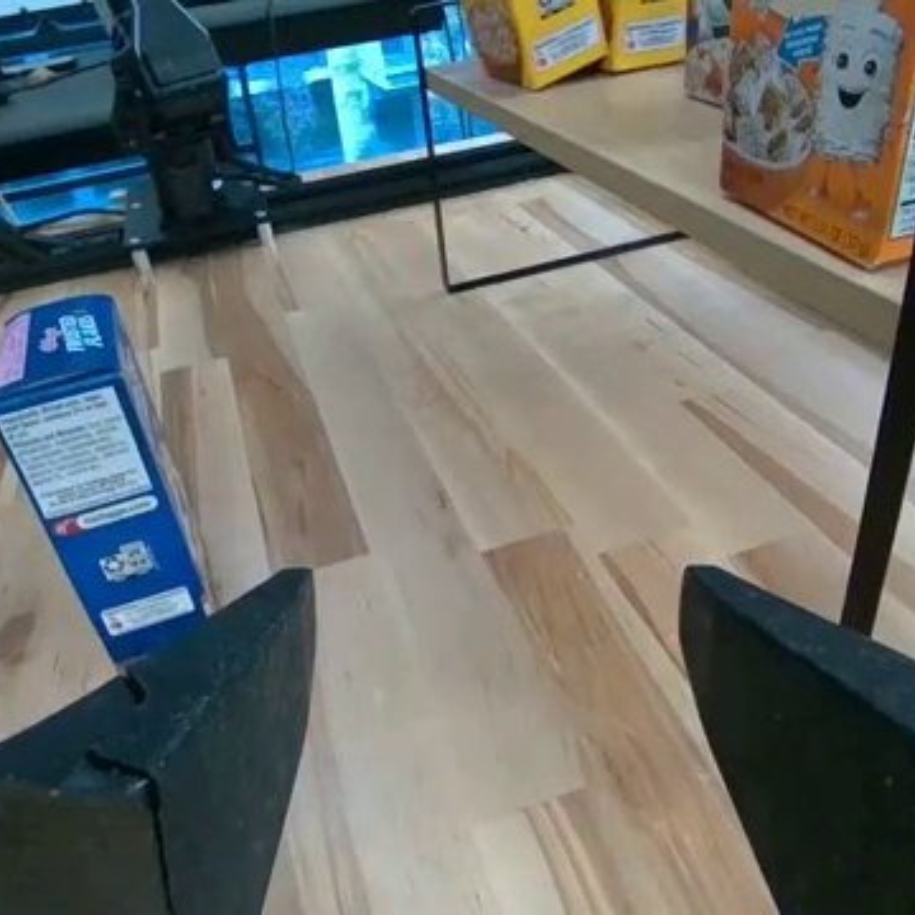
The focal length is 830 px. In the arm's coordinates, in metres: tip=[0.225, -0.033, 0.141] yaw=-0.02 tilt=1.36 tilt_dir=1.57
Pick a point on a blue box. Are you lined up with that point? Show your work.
Blue box: at (97, 471)
Where the gripper would land if lowered straight down: below the image
Error right in the image ≈ -0.131 m
Error up in the image ≈ 0.148 m
Image right, in the arm's axes = (cos(yaw), sin(yaw)) = (cos(-0.02), sin(-0.02)) = (1.000, -0.020)
Image up, in the arm's axes = (-sin(yaw), cos(yaw)) = (0.020, 1.000)
Move = error right × image right + error up × image up = -0.131 × (1.000, -0.020) + 0.148 × (0.020, 1.000) = (-0.128, 0.151) m
Goal = tip + move = (0.225, -0.033) + (-0.128, 0.151) = (0.097, 0.118) m
Length of the move = √((-0.128)² + 0.151²) = 0.198 m
Lined up (within 0.02 m)? 0.198 ≥ 0.02, so no
